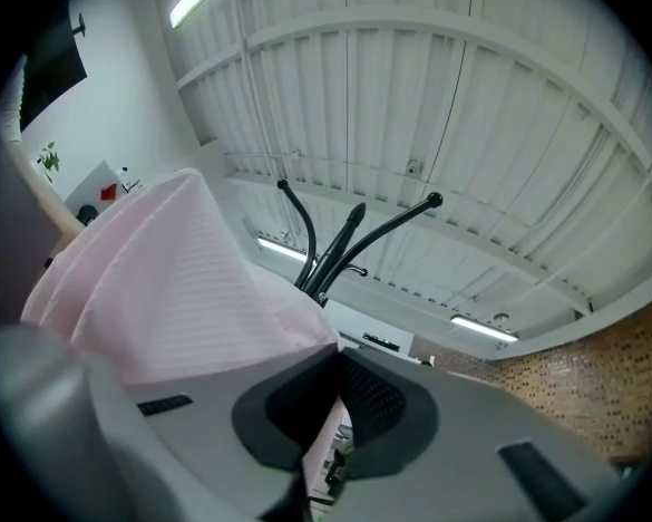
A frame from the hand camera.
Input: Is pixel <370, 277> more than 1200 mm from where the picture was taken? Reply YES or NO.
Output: YES.
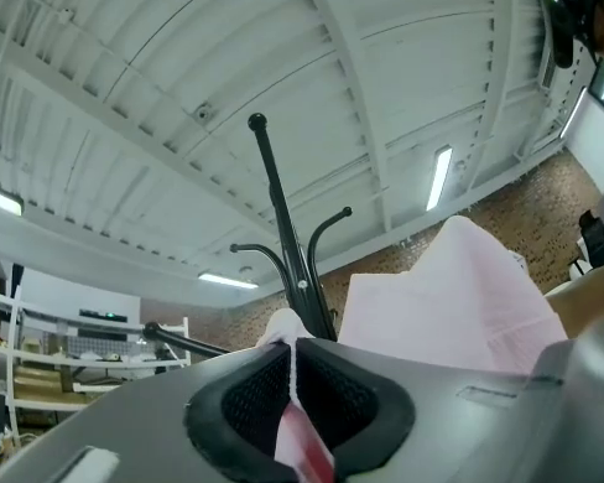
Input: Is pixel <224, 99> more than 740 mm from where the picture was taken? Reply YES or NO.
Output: YES.
